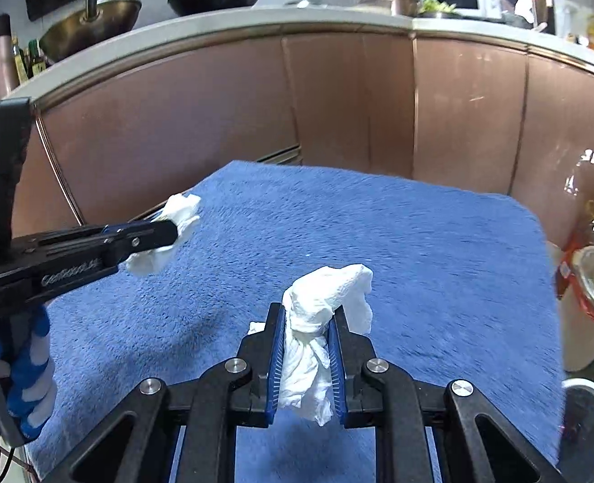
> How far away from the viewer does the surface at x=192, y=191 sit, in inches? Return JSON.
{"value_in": 19.5}
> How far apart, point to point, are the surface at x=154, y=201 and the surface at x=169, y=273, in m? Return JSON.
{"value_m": 0.300}
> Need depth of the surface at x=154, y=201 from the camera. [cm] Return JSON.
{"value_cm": 54.7}
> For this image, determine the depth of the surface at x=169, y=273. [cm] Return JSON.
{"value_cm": 32.1}
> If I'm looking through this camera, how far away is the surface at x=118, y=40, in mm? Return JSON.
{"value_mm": 334}
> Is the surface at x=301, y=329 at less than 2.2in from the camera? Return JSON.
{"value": false}
